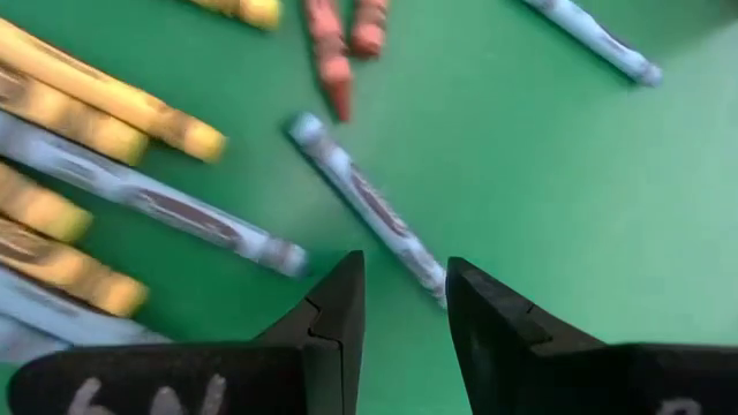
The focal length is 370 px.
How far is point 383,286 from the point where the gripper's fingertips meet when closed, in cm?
1.1

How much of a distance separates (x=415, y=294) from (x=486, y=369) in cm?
4.5

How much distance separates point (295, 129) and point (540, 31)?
0.346ft

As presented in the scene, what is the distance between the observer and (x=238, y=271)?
0.315ft

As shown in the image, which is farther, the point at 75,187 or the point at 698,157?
the point at 698,157

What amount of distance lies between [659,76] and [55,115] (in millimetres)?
221

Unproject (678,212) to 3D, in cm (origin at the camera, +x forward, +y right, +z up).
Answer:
(18.8, 15.7, -0.2)

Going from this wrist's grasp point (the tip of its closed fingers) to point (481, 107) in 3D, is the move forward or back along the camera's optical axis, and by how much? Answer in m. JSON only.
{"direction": "forward", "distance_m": 0.021}

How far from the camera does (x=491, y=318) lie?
7.3 cm

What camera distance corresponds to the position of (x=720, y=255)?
208 millimetres

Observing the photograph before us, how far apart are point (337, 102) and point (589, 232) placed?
123 mm

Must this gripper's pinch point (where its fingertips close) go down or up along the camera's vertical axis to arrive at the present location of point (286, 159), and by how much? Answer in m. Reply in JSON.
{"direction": "up", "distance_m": 0.032}

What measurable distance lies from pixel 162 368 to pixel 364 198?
3.09 inches

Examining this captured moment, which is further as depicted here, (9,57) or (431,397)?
(431,397)

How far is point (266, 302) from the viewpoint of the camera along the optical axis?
9.9 centimetres

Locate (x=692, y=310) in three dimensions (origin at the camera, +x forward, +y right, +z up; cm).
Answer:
(19.7, 17.2, -5.5)

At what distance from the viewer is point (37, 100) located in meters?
0.072

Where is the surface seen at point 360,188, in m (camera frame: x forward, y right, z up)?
(0.108, -0.004, 0.006)

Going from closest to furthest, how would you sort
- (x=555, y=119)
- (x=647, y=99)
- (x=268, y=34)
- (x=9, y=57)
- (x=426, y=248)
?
(x=9, y=57), (x=268, y=34), (x=426, y=248), (x=555, y=119), (x=647, y=99)

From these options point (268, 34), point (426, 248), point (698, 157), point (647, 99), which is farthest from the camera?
point (698, 157)

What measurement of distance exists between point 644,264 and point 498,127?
4.33 inches

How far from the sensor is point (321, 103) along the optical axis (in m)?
0.105

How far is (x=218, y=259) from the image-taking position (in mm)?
94

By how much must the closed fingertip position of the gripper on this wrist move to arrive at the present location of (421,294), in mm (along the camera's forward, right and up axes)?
(12, 5, -10)

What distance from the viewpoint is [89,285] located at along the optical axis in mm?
77

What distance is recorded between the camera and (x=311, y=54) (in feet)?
0.337

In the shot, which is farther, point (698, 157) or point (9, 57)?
point (698, 157)
